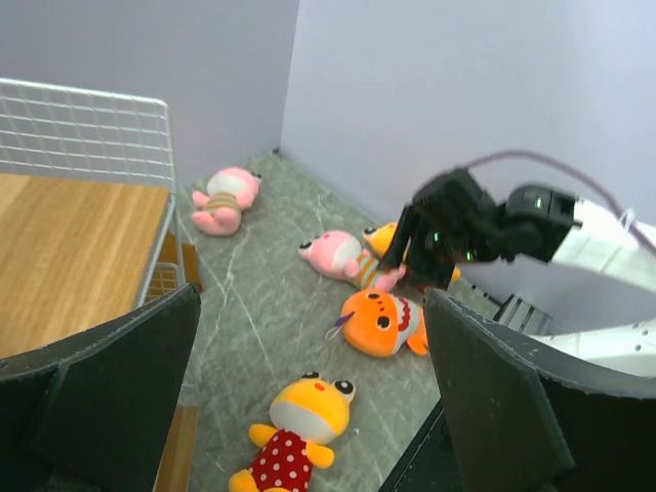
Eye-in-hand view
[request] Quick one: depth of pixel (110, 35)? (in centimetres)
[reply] Approx. 61.7 cm
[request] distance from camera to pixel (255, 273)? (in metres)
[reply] Approx. 0.790 m
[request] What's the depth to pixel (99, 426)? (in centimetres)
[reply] Approx. 8.6 cm
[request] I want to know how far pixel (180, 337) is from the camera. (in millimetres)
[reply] Approx. 131 mm
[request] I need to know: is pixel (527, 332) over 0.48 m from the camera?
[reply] Yes
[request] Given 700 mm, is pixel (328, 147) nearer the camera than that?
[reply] No
